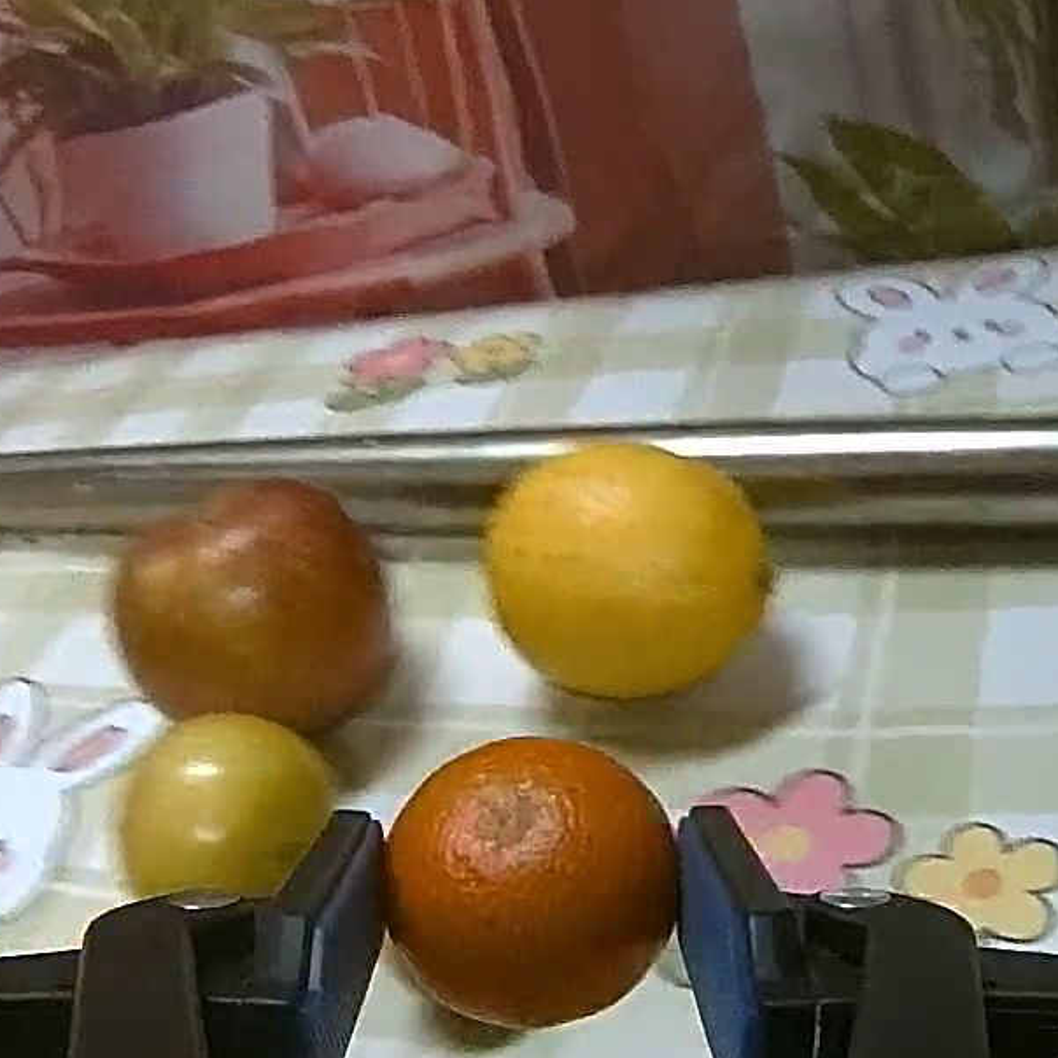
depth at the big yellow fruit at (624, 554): 26.5cm.
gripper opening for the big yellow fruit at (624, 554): 5.9cm.
